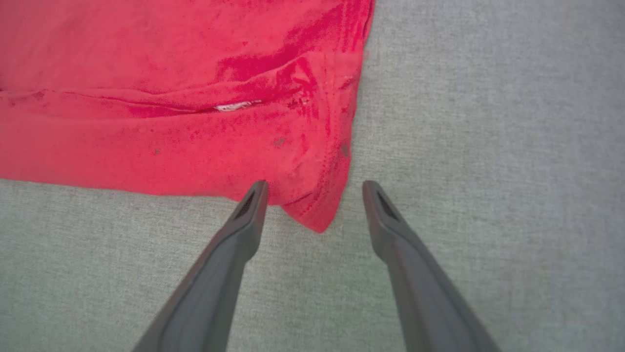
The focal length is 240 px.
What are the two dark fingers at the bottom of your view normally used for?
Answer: They are used to grip and pick up objects.
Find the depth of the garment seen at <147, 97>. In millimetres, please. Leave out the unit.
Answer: 147
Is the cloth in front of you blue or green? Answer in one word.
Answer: Neither
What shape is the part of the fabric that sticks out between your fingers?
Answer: A pointed corner, roughly triangular
